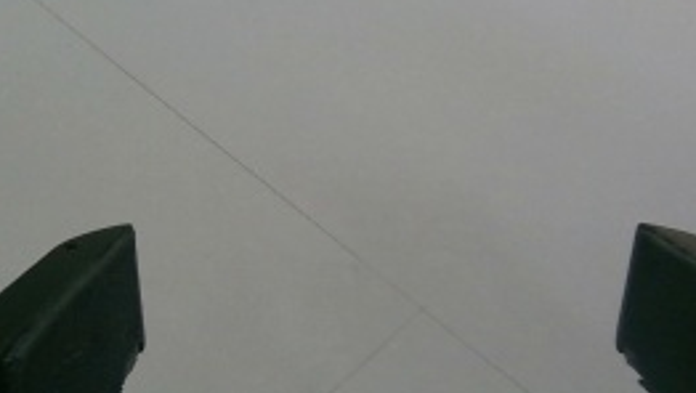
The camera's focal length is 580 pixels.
At what distance from the camera does the white tabletop at pixel (x=402, y=102) appear?
~26.2 cm
Camera distance of the spot at pixel (x=70, y=229)?
~20.3 cm
is the camera less than 10 cm away from the spot at pixel (x=434, y=157)
Answer yes or no.
No
Seen from the camera, which is farther off, the spot at pixel (x=490, y=280) or the spot at pixel (x=508, y=75)?
The spot at pixel (x=508, y=75)
What's the camera depth reading for the spot at pixel (x=665, y=301)?
~8.6 cm
Say how far the spot at pixel (x=684, y=168) is from the white tabletop at pixel (x=402, y=102).
~12.0 cm
